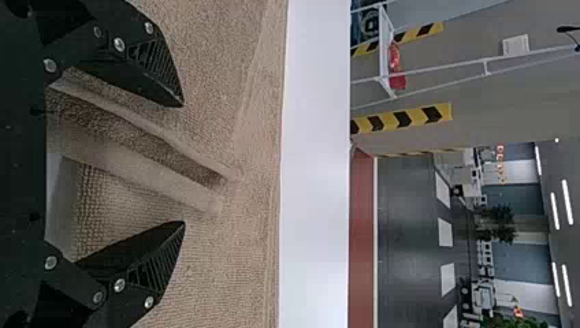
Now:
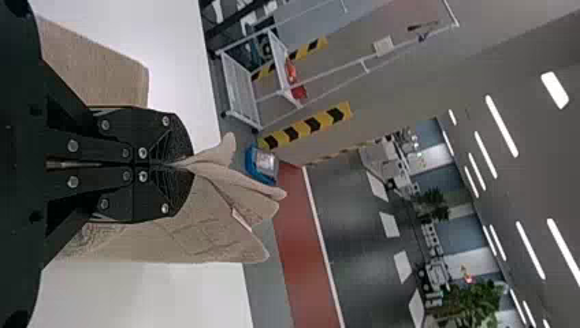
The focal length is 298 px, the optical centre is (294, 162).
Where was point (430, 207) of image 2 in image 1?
[493, 223]
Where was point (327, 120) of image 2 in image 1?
[420, 119]
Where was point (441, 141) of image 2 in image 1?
[530, 157]
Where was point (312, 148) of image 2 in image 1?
[393, 142]
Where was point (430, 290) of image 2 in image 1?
[469, 310]
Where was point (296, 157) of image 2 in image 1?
[372, 148]
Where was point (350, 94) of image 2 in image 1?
[456, 96]
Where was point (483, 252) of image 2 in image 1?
[544, 289]
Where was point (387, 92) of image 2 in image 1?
[504, 102]
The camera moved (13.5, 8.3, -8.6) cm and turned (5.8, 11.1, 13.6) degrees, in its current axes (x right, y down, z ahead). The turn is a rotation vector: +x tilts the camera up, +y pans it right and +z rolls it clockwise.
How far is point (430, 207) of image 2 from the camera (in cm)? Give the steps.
Same point in image 1: (493, 223)
Lens distortion: small
Corrected for the turn = (493, 223) rotated by (-5.8, -11.1, -13.6) degrees = (432, 208)
Disparity in x = 432 - 430 = 2 px, too small to triangulate
Depth by eye ≈ 1221.1 cm
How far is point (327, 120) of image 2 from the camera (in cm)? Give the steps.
Same point in image 1: (420, 119)
Lens distortion: small
Corrected for the turn = (420, 119) rotated by (-5.8, -11.1, -13.6) degrees = (347, 131)
Disparity in x = 347 - 327 = 20 px
Pixels from centre = 347 - 294 = 53 px
Depth = (focal length * move right - pixels from centre * move ahead) / disparity = (298 * 13.5 - 53 * (-8.6)) / 20 = (4023 - (-455.8)) / 20 = 4478.8 / 20 = 223.9 cm
